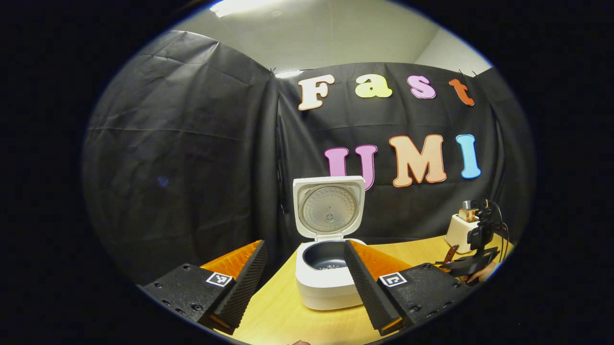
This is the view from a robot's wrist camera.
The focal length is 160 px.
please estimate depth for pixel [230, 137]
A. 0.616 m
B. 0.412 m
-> A.
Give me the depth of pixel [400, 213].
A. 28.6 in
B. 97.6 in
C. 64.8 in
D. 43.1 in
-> A.
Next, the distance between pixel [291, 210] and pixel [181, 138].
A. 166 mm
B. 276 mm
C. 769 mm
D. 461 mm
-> C.
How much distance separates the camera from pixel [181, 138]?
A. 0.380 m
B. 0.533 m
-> A.
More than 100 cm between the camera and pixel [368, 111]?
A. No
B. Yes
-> A.
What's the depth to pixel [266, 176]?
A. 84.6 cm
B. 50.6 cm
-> A.
